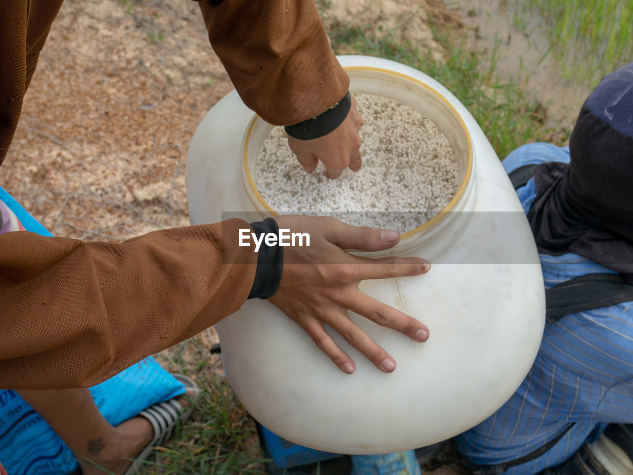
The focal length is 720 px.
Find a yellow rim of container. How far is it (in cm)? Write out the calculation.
Location: (429, 221)
Edges: (244, 155), (472, 155)
Size in pixels = 472 - 244 = 228 px
Actual size ≈ 24.7 cm
Depth = focal length · actual size / size in pixels = 720 · 24.7 / 228 = 78.0 cm
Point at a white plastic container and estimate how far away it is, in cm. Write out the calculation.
Location: (446, 300)
Edges: (341, 56), (443, 439)
Size in pixels = √((443 - 341)² + (439 - 56)²) = 396 px
Actual size ≈ 45.4 cm
Depth = focal length · actual size / size in pixels = 720 · 45.4 / 396 = 82.5 cm
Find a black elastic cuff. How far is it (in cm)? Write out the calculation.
Location: (267, 262)
Edges: (265, 298), (268, 217)
Size in pixels = √((268 - 265)² + (298 - 217)²) = 81 px
Actual size ≈ 8.7 cm
Depth = focal length · actual size / size in pixels = 720 · 8.7 / 81 = 77.3 cm
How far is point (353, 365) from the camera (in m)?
0.788
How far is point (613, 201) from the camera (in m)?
0.882
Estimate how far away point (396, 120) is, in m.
0.941
